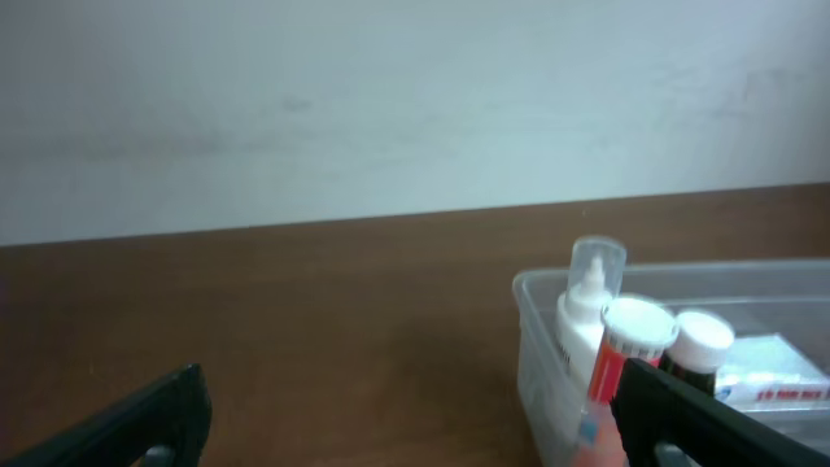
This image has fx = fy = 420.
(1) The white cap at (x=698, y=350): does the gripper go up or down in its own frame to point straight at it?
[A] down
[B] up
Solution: [A]
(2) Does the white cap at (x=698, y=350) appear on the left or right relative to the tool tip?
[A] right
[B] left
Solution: [A]
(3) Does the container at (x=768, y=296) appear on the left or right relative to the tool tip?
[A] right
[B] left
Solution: [A]
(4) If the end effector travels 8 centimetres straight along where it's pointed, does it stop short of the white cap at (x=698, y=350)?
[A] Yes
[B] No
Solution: [A]
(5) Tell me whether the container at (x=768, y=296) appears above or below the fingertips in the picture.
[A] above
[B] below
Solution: [A]
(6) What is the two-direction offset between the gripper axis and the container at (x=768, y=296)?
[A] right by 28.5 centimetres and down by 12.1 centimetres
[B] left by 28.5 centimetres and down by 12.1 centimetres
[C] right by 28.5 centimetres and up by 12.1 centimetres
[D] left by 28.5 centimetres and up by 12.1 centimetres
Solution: [A]
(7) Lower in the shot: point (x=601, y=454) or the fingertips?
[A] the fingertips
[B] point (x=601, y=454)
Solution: [B]
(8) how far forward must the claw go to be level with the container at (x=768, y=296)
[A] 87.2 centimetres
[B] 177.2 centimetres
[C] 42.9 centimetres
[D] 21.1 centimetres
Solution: [D]
